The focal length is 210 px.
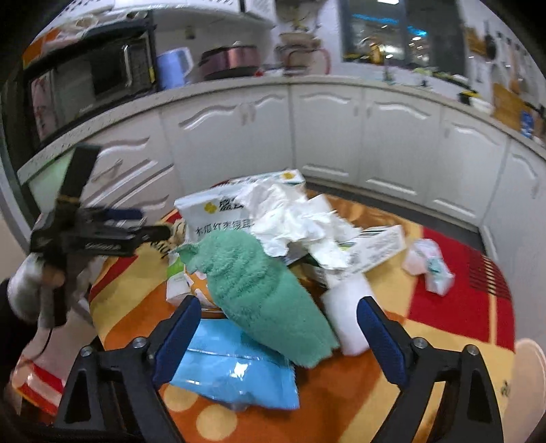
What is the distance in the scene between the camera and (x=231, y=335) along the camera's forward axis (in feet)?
0.461

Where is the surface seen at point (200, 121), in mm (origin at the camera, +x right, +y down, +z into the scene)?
(-272, -443, 647)

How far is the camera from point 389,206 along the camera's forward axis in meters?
1.180

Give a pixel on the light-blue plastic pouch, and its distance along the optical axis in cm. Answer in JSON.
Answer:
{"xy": [232, 375], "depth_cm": 11.7}

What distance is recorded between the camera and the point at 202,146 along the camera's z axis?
70.1cm

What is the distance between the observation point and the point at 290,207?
0.561ft

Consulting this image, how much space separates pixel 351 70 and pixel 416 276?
5.598 ft

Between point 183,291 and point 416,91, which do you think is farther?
point 416,91

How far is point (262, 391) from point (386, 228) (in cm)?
18.8

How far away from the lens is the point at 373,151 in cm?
105.8

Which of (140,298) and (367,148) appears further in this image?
(367,148)

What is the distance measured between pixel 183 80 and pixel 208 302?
1041 millimetres

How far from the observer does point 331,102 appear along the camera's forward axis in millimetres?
984

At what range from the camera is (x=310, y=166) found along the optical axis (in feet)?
4.480

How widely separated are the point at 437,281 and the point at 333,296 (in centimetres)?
12.5

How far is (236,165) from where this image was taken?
2.985ft

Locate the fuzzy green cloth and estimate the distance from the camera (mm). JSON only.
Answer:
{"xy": [266, 293], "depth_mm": 129}

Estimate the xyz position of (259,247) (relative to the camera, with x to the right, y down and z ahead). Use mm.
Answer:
(-10, 3, 139)

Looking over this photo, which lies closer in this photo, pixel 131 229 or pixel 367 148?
pixel 131 229
